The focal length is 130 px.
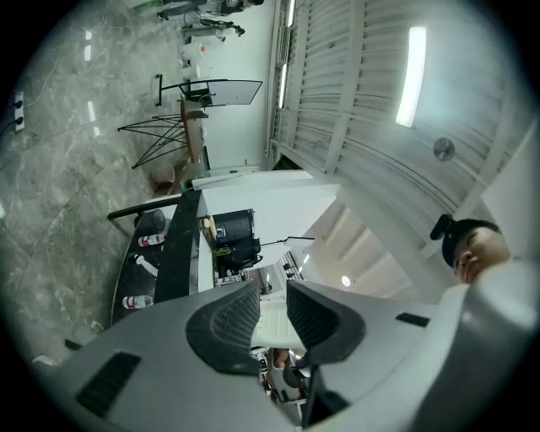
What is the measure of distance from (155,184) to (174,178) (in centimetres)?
30.2

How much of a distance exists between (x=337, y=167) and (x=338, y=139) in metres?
0.518

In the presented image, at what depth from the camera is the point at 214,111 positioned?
3.388 meters

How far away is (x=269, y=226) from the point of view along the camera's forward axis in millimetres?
3434

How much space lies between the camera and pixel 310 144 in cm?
275.3

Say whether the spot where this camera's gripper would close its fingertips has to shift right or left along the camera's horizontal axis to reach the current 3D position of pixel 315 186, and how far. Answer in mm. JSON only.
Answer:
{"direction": "right", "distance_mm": 627}

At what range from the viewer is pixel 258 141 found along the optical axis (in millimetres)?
4623

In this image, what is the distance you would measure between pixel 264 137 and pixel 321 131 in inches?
115.74

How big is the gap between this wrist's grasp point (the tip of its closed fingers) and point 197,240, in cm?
69.0

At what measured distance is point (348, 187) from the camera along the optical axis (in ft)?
6.179

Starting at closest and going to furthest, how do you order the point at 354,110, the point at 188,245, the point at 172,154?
1. the point at 188,245
2. the point at 354,110
3. the point at 172,154

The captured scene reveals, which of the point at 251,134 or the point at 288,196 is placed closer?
the point at 288,196

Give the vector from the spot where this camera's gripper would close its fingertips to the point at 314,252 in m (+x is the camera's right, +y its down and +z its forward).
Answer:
(2.918, 2.441, 8.348)

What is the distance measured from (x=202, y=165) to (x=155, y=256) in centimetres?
356.7

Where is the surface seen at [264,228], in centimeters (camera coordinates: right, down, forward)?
(-20.8, 30.6, 341.5)

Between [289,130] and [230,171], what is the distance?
2.995 meters

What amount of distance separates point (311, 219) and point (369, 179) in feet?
8.147

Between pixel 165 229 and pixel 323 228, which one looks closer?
pixel 165 229

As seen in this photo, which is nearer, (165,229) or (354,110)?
(165,229)

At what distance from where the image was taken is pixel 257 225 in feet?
10.640

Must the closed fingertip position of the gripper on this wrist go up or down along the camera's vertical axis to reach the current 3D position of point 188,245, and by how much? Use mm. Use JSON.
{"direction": "down", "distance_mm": 86}

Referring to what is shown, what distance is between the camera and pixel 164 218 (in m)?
1.252

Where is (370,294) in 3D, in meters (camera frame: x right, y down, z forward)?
(5.070, 3.977, 4.993)

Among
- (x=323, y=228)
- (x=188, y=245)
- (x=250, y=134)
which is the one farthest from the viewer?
(x=323, y=228)

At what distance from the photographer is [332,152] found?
2017mm

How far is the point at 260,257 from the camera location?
2.674 metres

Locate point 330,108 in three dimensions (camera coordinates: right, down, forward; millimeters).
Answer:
(1134, -2126, 1916)
